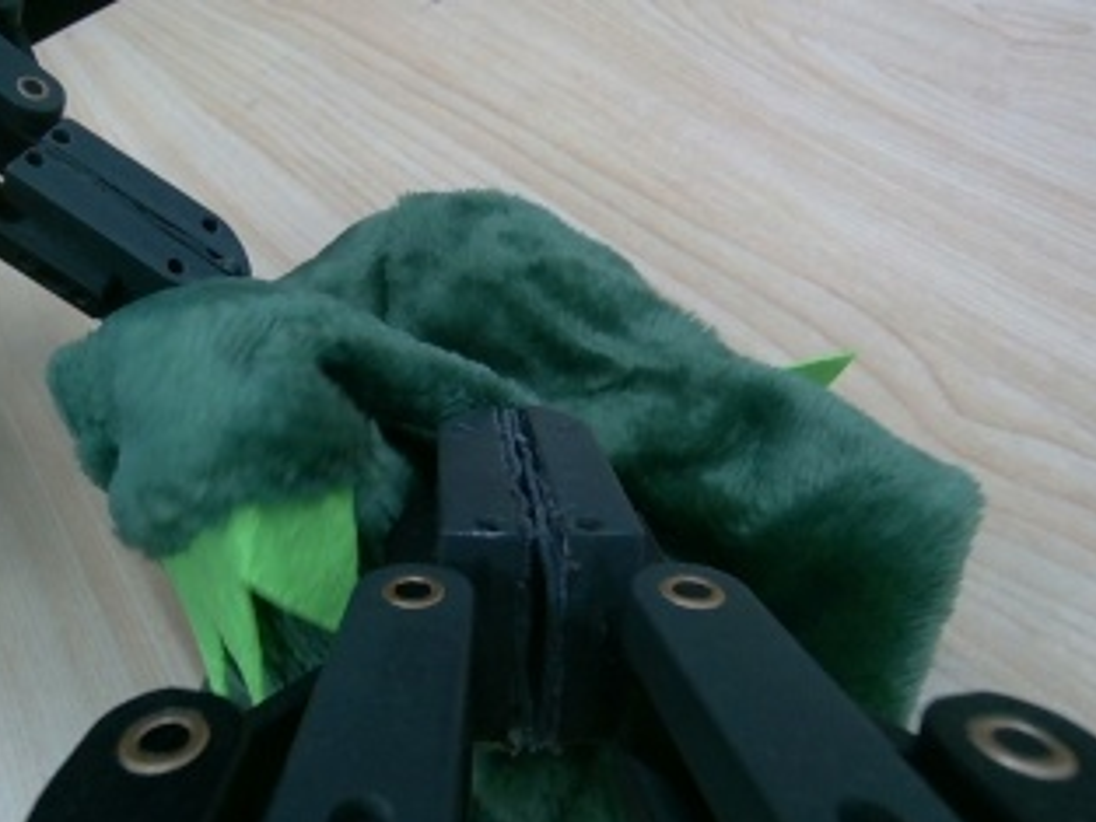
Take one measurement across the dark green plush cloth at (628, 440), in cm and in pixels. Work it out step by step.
Physical size ≈ 14.1 cm
Opposite edges: (107, 325), (975, 518)
Size in pixels = sqrt((975 - 107)^2 + (518 - 325)^2) = 889 px
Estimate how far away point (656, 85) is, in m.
0.284
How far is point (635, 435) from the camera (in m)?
0.124
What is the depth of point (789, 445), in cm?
12.1
